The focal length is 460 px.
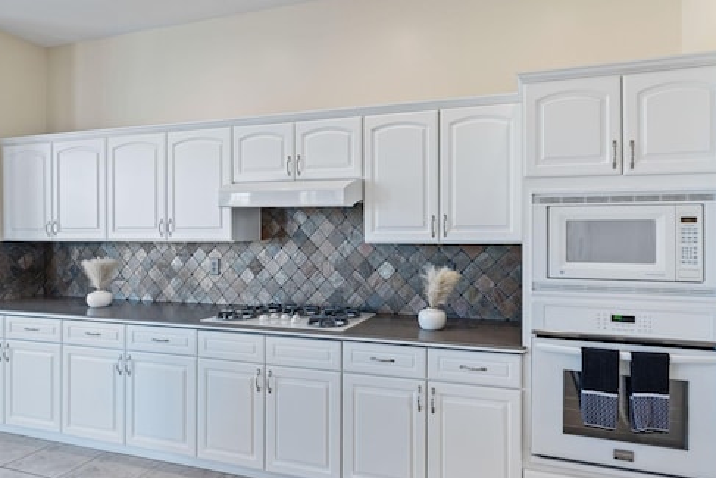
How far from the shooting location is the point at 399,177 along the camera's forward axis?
2740 millimetres

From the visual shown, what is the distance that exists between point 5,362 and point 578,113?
13.4 feet

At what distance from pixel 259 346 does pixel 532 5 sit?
267 cm

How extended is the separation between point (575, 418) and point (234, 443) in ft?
6.30

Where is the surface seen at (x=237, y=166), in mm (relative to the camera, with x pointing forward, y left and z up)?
(3161, 797, 486)

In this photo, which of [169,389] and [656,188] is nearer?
[656,188]

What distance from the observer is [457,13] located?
293 cm

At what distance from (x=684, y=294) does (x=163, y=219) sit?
3.22 metres

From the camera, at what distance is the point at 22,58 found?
416cm

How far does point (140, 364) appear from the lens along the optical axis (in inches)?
121

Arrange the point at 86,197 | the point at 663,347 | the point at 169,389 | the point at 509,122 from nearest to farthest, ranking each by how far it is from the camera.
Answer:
the point at 663,347 → the point at 509,122 → the point at 169,389 → the point at 86,197

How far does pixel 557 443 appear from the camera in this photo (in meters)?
2.10

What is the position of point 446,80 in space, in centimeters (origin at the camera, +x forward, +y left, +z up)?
(297, -59, 105)

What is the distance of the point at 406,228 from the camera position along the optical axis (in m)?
2.74

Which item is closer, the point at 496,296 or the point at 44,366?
the point at 496,296

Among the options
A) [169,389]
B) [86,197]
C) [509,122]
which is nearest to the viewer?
[509,122]

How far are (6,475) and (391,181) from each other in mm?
2947

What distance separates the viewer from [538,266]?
2143mm

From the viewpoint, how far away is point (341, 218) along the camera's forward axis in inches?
129

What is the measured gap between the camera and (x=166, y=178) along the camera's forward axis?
11.2 feet

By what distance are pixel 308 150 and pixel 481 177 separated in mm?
1116

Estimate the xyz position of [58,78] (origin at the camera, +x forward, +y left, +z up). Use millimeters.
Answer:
(4289, 2622, 1417)
